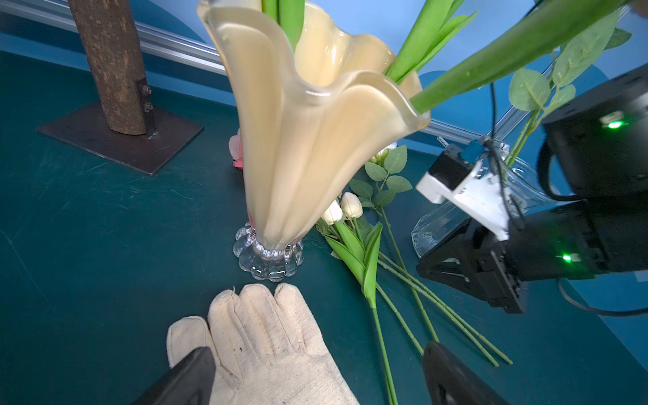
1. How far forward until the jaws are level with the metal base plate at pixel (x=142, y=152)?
roughly 0.250 meters
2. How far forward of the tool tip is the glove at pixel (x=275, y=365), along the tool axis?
roughly 0.069 meters
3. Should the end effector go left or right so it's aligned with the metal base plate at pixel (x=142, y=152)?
left
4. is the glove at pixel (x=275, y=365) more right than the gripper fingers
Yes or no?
no
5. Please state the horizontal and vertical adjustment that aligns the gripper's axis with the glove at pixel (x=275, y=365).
0.042 meters left, 0.125 meters down
